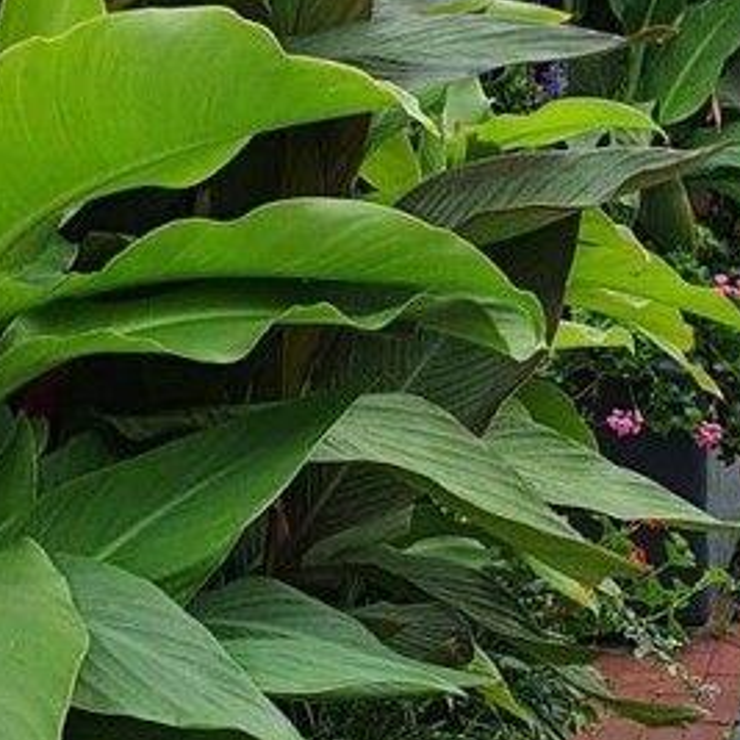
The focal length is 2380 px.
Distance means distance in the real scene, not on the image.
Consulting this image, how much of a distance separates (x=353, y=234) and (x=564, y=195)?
0.51m

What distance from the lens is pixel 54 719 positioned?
127 cm

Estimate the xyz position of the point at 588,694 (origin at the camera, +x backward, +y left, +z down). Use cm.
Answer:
(-258, -24, 35)

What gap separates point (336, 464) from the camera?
6.80 feet

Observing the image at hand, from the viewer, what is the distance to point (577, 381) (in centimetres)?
408

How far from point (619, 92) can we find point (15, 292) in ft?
9.13

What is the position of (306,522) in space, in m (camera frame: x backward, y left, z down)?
(-2.12, 0.06, 0.13)

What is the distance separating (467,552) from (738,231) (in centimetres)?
277

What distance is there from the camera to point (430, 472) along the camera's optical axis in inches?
70.9

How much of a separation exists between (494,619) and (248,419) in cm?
67

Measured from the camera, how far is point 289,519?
7.02ft

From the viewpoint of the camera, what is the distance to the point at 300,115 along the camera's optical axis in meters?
1.42

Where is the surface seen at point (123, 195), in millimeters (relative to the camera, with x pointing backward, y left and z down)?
(-2030, 208, -148)

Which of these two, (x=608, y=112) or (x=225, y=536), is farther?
(x=608, y=112)

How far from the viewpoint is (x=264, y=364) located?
6.63ft

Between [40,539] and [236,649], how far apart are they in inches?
5.9

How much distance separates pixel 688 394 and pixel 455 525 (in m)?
1.94

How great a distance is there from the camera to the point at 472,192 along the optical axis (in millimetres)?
2012

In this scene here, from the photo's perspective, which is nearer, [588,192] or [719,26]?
[588,192]

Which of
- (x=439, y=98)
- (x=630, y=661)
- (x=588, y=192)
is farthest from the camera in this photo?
(x=630, y=661)

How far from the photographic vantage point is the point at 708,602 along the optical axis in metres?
4.24

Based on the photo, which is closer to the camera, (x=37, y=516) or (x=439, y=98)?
(x=37, y=516)

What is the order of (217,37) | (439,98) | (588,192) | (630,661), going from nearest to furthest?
(217,37)
(588,192)
(439,98)
(630,661)
